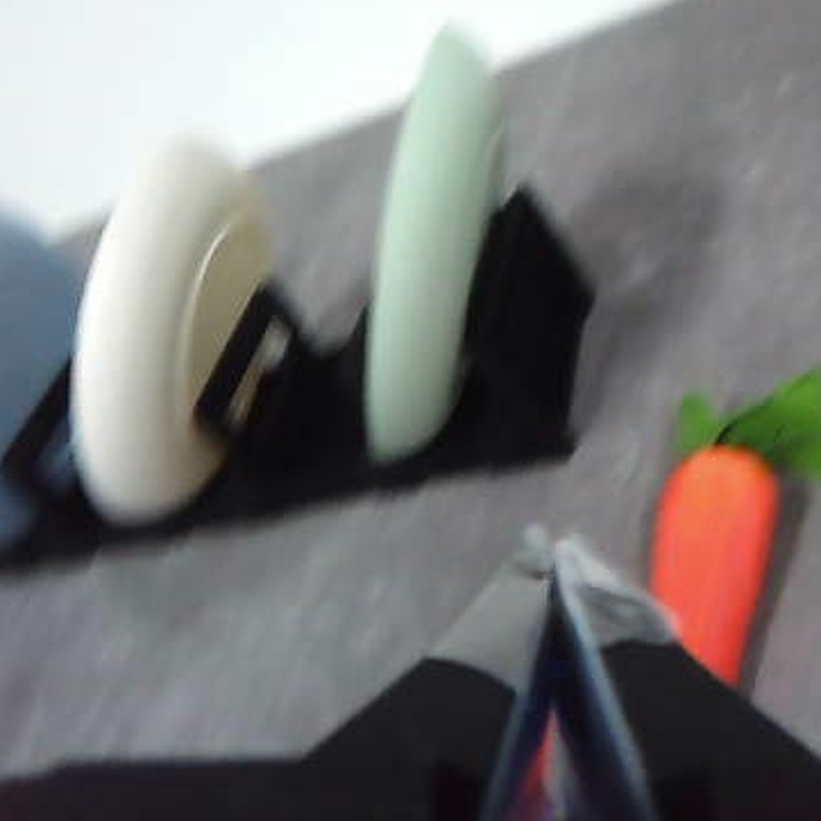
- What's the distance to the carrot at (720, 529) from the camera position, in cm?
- 35.4cm
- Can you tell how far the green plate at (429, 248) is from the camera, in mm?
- 374mm
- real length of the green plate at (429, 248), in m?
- 0.175m
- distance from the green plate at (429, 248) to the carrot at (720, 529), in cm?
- 14.5cm
